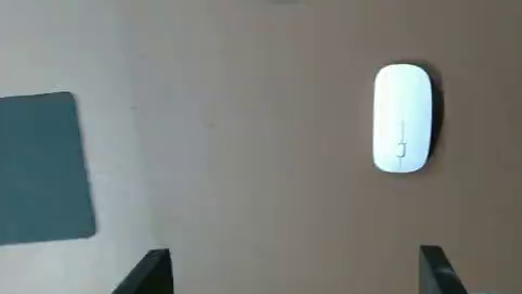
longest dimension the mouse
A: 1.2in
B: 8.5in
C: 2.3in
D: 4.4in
D: 4.4in
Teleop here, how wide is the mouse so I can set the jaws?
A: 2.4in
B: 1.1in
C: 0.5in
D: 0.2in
A: 2.4in
